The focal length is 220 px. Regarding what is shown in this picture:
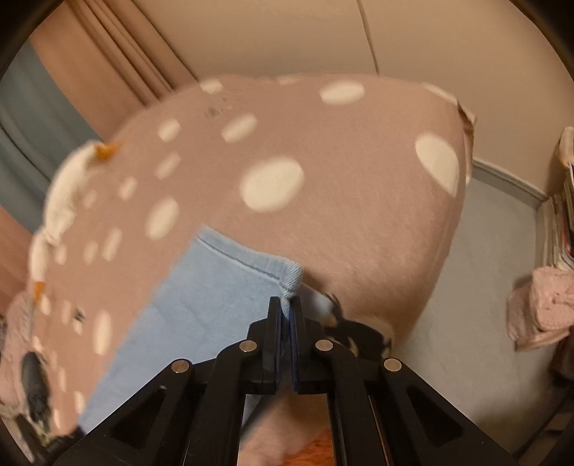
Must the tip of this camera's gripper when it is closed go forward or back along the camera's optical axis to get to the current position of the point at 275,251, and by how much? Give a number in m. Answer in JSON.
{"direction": "forward", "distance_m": 0.051}

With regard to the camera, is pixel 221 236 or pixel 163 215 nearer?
pixel 221 236

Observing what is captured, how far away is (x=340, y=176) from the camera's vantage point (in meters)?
0.192

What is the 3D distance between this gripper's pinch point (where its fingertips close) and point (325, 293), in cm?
3.3

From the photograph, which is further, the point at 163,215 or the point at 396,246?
the point at 163,215

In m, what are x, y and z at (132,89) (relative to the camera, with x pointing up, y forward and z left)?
(0.981, 0.864, 0.961)

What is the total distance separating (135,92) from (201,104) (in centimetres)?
96.6

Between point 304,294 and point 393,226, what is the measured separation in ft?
0.277

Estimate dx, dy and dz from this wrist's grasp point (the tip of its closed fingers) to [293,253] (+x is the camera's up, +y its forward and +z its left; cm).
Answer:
(3.1, 4.4, -0.5)

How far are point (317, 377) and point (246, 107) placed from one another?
464mm

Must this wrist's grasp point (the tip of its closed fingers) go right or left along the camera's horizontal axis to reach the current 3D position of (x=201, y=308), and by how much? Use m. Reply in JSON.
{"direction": "left", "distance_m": 0.074}

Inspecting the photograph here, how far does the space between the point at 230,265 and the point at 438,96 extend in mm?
365

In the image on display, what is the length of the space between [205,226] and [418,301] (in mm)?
214

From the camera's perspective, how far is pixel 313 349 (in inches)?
3.11

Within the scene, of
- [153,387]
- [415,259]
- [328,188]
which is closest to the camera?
[153,387]

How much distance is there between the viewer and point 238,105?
1.352 feet

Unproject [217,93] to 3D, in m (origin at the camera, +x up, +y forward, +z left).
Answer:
(0.456, 0.525, 0.206)

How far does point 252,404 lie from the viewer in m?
0.128

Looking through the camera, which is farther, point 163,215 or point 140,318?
point 163,215

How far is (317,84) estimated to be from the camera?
1.045 feet

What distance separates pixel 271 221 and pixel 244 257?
0.042 meters

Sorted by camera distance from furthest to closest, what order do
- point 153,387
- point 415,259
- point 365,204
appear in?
point 365,204 > point 415,259 > point 153,387

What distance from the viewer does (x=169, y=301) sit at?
7.76 inches

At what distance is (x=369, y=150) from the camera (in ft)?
0.642

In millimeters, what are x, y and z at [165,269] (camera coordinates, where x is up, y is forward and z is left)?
(-26, 228, 138)

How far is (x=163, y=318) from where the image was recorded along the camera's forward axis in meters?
0.190

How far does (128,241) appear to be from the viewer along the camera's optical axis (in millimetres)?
318
